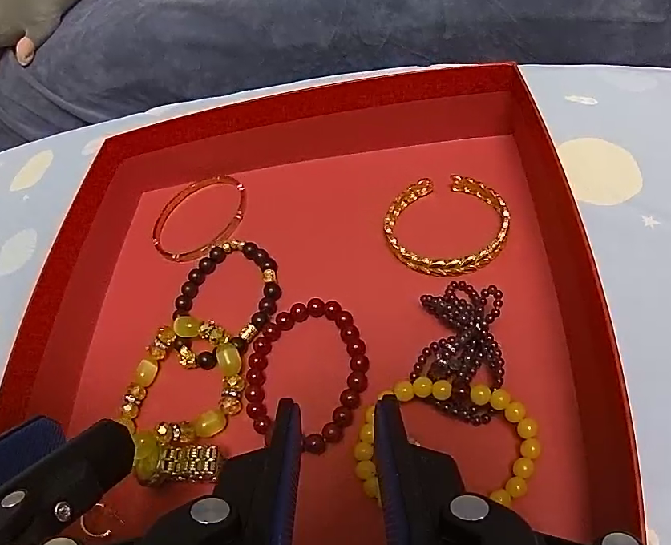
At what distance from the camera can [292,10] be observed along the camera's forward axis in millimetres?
668

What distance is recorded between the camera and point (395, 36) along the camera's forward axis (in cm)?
66.2

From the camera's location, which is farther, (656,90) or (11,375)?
(656,90)

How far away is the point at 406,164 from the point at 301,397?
13.7 centimetres

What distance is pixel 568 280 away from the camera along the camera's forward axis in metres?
0.176

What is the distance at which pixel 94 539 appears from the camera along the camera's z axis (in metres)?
0.177

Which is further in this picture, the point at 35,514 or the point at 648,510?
the point at 648,510

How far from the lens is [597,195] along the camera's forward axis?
0.224m

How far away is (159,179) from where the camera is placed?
297mm

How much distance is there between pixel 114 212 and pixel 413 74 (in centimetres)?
18.8

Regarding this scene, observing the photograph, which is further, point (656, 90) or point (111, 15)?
point (111, 15)

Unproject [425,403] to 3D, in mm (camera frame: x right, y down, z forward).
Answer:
(34, 50, 183)

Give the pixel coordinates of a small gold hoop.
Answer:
(98, 524)

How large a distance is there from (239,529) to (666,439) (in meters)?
0.162

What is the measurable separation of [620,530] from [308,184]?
224mm

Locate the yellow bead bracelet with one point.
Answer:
(527, 428)

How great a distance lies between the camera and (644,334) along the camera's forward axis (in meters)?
0.177

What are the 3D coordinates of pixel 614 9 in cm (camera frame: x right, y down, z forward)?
(39.6, -38.1, 55.6)

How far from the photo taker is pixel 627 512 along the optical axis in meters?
0.107
